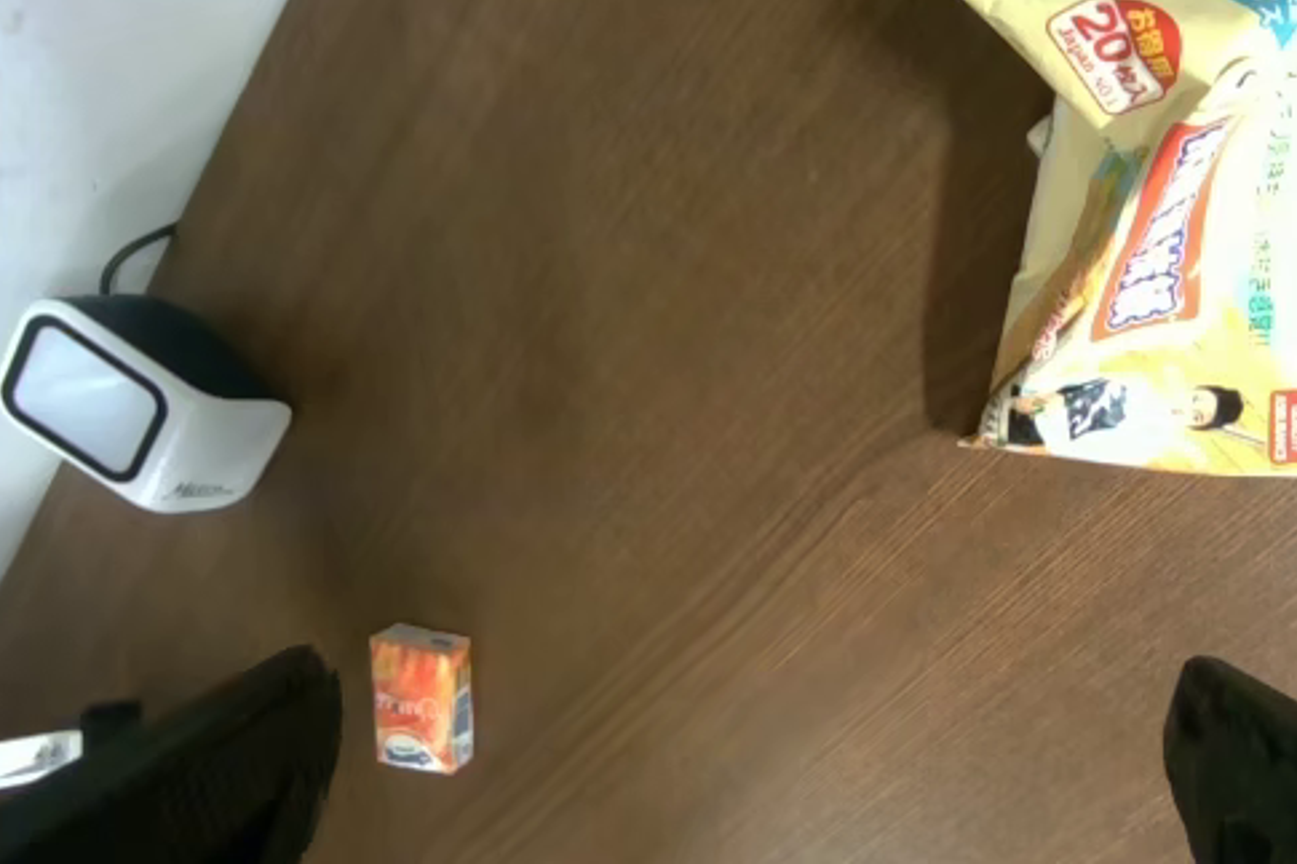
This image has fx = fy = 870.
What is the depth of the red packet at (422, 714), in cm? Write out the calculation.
Physical size ≈ 8.2 cm
Edges: (419, 629), (424, 768)
Apparent size = sqrt((424 - 419)^2 + (768 - 629)^2) = 139 px
Distance from the camera = focal length * physical size / apparent size = 870 * 8.2 / 139 = 51.3 cm
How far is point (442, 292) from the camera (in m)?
0.468
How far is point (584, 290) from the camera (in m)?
0.436
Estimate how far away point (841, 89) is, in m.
0.380
